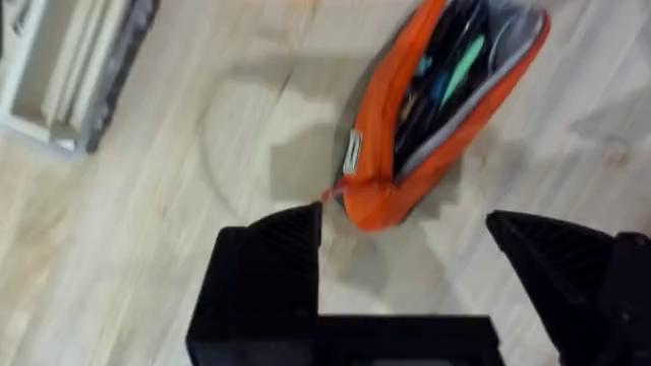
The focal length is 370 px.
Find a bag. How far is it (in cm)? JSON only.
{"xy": [390, 177], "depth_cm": 27.6}
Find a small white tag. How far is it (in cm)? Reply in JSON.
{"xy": [353, 150], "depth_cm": 32.4}
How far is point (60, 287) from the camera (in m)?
0.39
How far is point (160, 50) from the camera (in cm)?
35.2
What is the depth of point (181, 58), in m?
0.35
